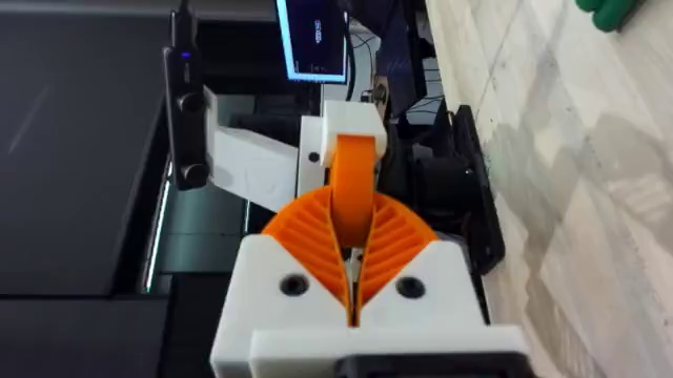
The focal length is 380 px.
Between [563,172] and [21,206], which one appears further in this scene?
[21,206]

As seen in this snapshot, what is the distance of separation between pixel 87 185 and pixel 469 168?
2743 mm

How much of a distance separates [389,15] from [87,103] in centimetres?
266.7

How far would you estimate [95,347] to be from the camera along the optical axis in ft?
6.545

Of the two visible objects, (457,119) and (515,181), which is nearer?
(515,181)

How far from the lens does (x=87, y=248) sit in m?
2.320

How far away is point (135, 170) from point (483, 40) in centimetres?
264.5

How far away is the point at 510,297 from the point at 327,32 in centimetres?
166.4

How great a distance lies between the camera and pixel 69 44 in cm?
298.6

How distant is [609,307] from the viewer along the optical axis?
23.5 centimetres

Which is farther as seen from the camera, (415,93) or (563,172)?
(415,93)

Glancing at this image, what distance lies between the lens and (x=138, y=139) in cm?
269.8

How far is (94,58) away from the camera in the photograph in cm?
296.1

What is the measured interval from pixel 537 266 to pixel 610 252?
8.6 cm

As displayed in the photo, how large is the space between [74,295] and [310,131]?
8.347ft

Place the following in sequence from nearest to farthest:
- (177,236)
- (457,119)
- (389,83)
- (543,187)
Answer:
1. (543,187)
2. (457,119)
3. (389,83)
4. (177,236)

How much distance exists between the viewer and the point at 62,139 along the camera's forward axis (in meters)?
2.631

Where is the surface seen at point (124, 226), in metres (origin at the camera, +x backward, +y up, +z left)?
(-2.410, -0.268, 1.357)

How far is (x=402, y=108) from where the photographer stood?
96.0 cm

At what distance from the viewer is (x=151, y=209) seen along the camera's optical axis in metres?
2.731

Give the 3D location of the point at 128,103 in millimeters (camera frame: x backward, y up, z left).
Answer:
(-2826, 592, 1561)

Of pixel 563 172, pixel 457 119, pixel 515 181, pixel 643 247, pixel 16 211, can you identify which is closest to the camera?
pixel 643 247

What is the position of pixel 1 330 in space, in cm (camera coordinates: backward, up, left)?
(-199.6, -76.4, 176.3)
